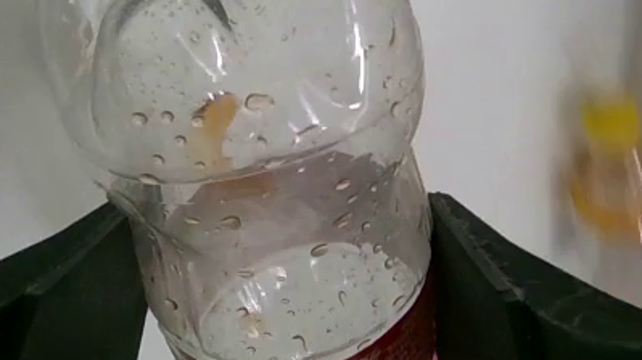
Query: I'm curious how wide the yellow cap is. Use a full sentence.
Result: To grasp the yellow cap, the gripper must open about 0.043 m.
